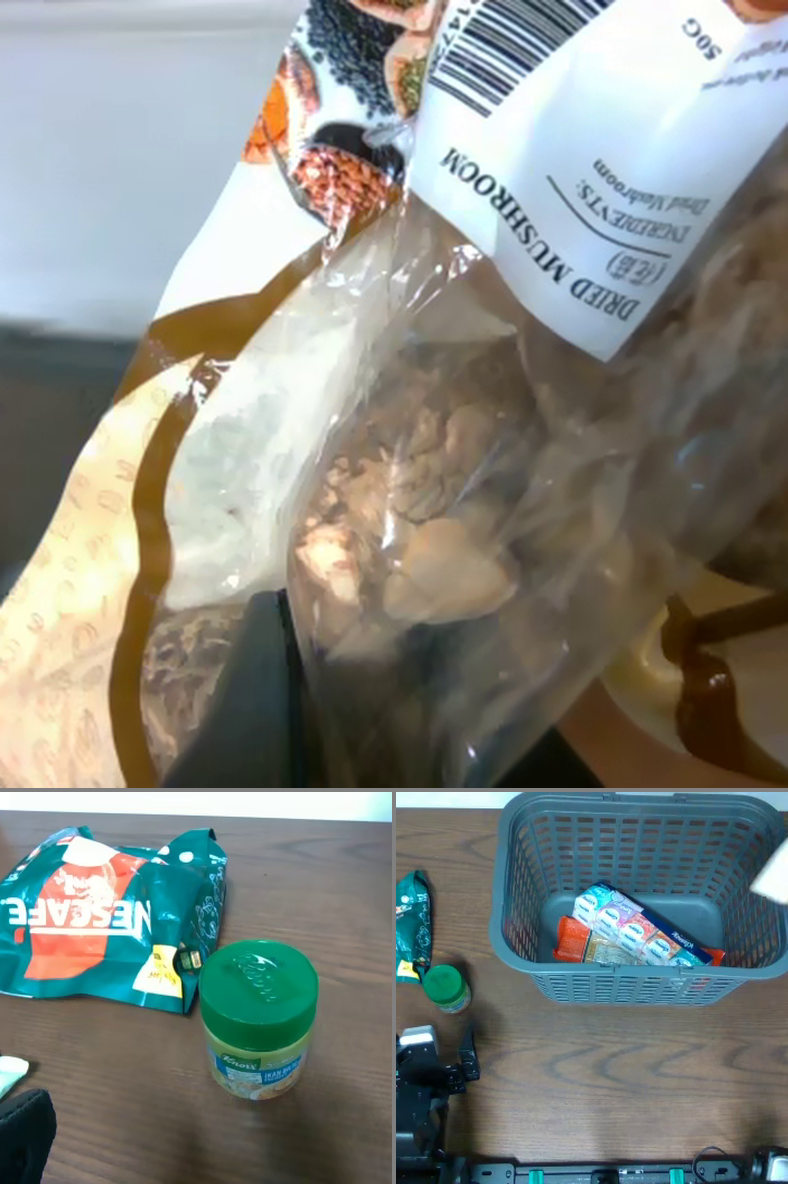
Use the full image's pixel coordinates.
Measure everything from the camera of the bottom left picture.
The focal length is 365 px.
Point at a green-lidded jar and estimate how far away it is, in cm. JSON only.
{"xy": [259, 1023], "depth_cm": 17.9}
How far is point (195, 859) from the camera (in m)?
0.347
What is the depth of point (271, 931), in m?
0.362
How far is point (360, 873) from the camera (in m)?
0.436
